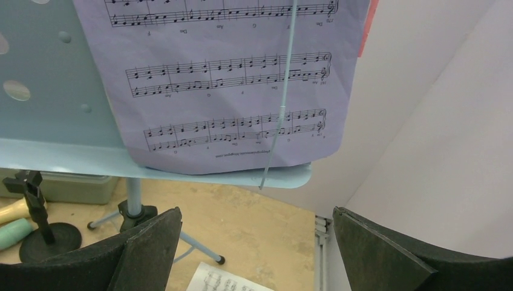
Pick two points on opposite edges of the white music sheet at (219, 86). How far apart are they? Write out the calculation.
Physical span ≈ 20.7 cm
Edges: (104, 86), (351, 86)
Span in the image = 351 - 104 = 247 px
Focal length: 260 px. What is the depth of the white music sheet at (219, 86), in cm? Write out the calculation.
Depth = focal length · physical span / span in the image = 260 · 20.7 / 247 = 21.8 cm
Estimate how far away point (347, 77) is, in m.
0.236
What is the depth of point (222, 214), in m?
0.781
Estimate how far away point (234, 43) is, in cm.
20.4
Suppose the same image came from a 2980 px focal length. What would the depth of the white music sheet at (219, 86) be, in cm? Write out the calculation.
Depth = focal length · physical span / span in the image = 2980 · 20.7 / 247 = 249.7 cm
